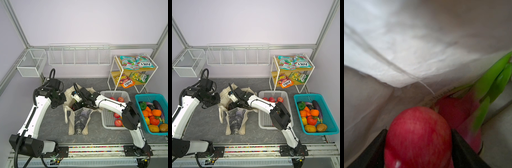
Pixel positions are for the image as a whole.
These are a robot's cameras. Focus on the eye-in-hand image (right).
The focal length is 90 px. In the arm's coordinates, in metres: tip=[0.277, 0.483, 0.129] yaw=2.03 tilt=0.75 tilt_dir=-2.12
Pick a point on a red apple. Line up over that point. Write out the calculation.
Red apple: pixel (418, 142)
Spot straight below the gripper: (417, 134)
Error right in the picture ≈ 0.013 m
Error up in the picture ≈ 0.006 m, after correcting for the viewing angle (in raw pixels, the point is below the landing spot)
Picture right, in the arm's axes = (cos(yaw), sin(yaw)) = (cos(2.03), sin(2.03)) = (-0.443, 0.896)
Picture up, in the arm's axes = (-sin(yaw), cos(yaw)) = (-0.896, -0.443)
Move = error right * picture right + error up * picture up = 0.013 * (-0.443, 0.896) + 0.006 * (-0.896, -0.443) = (-0.011, 0.009) m
Goal = tip + move = (0.277, 0.483) + (-0.011, 0.009) = (0.266, 0.492) m
Length of the move = sqrt((-0.011)^2 + 0.009^2) = 0.014 m
Already lined up (within 0.02 m)? 0.014 < 0.02, so yes
